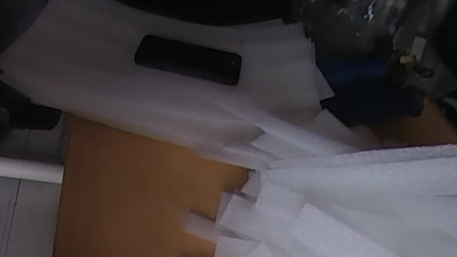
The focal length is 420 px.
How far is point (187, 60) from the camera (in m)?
0.605
